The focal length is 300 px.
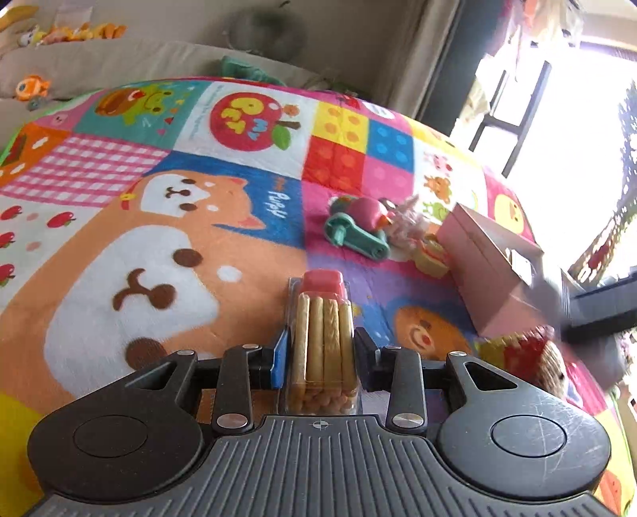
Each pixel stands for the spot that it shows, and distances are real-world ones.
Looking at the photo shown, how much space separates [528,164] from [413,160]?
8.407ft

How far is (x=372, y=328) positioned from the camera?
0.687 feet

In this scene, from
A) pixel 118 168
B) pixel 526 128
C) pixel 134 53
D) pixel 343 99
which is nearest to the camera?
pixel 118 168

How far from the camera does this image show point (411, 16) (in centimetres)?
73.2

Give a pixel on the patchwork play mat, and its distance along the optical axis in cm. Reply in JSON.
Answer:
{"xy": [167, 223], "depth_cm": 22.4}

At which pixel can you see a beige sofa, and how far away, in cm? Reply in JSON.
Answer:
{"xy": [120, 64], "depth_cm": 80.0}

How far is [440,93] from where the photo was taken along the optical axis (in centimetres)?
95.3

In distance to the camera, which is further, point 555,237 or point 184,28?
point 555,237

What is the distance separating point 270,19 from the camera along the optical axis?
0.94m

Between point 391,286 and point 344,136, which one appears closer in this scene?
point 391,286

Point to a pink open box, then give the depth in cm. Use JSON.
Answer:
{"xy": [492, 275], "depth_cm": 25.5}

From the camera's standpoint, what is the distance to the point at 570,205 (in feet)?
5.78

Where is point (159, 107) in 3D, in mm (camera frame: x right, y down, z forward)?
(-259, -253, 384)

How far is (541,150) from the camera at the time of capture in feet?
6.65

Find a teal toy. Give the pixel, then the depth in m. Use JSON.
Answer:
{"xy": [356, 239], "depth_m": 0.288}

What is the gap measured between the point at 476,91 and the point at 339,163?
1400 millimetres

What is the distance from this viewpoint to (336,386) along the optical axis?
0.11 metres

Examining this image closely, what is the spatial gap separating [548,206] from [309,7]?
2.37 meters

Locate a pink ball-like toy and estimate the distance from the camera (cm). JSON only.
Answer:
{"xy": [368, 209], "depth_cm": 30.7}

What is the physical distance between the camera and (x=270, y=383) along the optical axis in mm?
96

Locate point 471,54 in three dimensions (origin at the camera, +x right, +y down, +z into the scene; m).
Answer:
(0.618, -0.847, 0.865)

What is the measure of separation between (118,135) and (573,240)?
2.72 m

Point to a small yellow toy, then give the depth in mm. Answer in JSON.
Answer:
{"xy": [432, 257], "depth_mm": 316}
